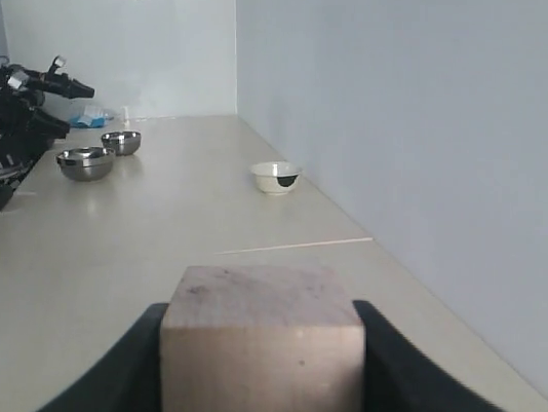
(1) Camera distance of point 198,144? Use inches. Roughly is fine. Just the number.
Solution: 64
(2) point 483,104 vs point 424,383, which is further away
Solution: point 483,104
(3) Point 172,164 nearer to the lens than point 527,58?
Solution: No
